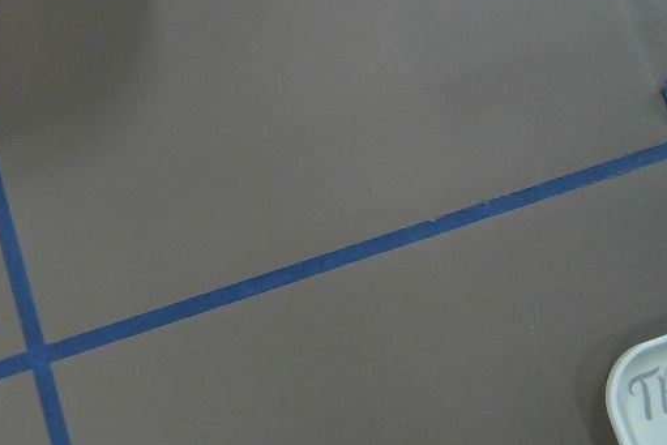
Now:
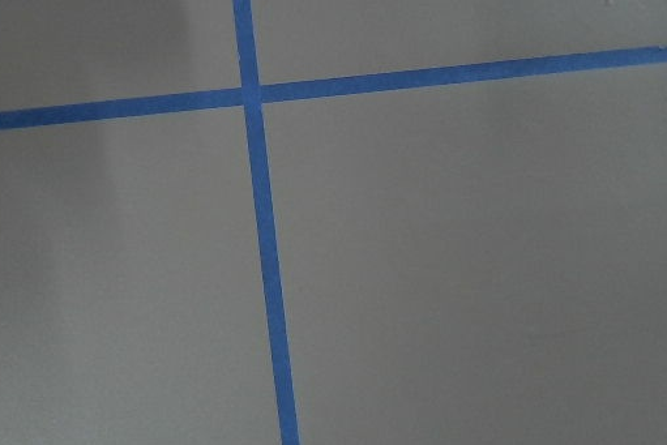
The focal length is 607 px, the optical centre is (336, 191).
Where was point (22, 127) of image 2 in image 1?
out of view
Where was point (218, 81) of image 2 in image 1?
[3, 350]
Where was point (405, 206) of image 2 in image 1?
[212, 436]
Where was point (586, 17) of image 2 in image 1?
[354, 208]
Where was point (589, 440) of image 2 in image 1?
out of view
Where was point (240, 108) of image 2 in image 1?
[29, 373]
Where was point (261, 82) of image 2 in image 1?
[47, 342]
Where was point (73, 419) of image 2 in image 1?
out of view
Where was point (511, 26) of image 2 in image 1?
[283, 233]
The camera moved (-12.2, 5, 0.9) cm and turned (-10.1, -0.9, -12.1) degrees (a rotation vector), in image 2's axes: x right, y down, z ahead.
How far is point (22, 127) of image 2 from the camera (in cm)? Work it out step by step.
In image 1: out of view, so can't triangulate
Depth by eye ~ 33.3 cm
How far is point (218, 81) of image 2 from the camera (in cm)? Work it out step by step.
In image 1: (3, 350)
Lens distortion: small
Without the rotation = (3, 350) rotated by (10.1, 0.9, 12.1) degrees = (8, 170)
Shift in x = 8 - 218 = -210 px
Pixels from centre = 8 - 336 = -328 px
Depth = (focal length * move right - pixels from centre * move ahead) / shift = (607 * (-12.2) - (-328) * 0.9) / (-210) = (-7405.4 - (-295.2)) / (-210) = -7110.2 / (-210) = 33.9 cm
